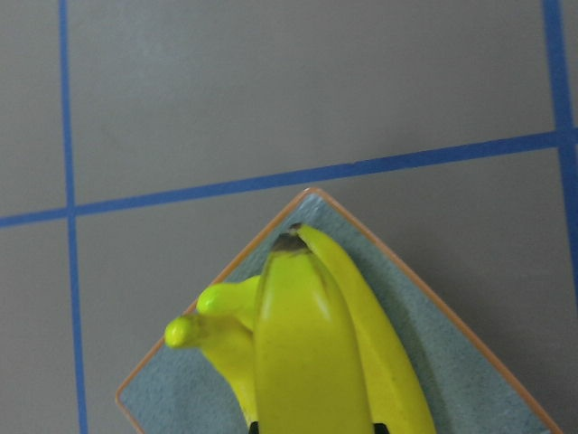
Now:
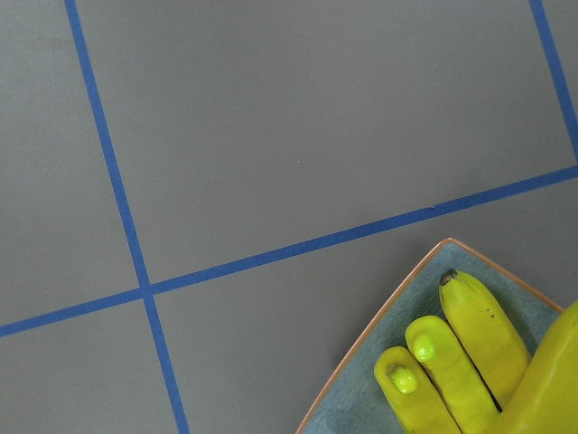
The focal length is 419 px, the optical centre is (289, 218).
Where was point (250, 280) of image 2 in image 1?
[157, 217]
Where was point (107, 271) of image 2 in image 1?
[45, 186]
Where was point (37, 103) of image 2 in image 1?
[20, 24]
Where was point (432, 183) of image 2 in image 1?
[358, 135]
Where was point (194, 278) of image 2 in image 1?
[110, 205]
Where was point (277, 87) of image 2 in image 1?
[214, 13]
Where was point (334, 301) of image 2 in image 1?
[230, 255]
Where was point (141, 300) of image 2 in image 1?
[65, 219]
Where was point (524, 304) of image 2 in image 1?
[404, 291]
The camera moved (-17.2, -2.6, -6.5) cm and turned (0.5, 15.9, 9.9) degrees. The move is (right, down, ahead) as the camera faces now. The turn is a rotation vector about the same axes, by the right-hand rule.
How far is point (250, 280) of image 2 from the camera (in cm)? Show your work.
Same point in image 1: (157, 217)
Lens distortion: small
Corrected for the turn = (157, 217) rotated by (-0.5, -15.9, -9.9) degrees = (16, 258)
Disparity in x = 16 - 250 = -234 px
Pixels from centre = 16 - 289 = -273 px
Depth = (focal length · move right - pixels from centre · move ahead) / disparity = (419 · (-17.2) - (-273) · (-6.5)) / (-234) = (-7206.8 - 1774.5) / (-234) = -8981.3 / (-234) = 38.4 cm
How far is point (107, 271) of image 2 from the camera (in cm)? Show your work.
Same point in image 1: (45, 186)
Lens distortion: small
Corrected for the turn = (45, 186) rotated by (-0.5, -15.9, -9.9) degrees = (-148, 247)
Disparity in x = -148 - 107 = -255 px
Pixels from centre = -148 - 289 = -437 px
Depth = (focal length · move right - pixels from centre · move ahead) / disparity = (419 · (-17.2) - (-437) · (-6.5)) / (-255) = (-7206.8 - 2840.5) / (-255) = -10047.3 / (-255) = 39.4 cm
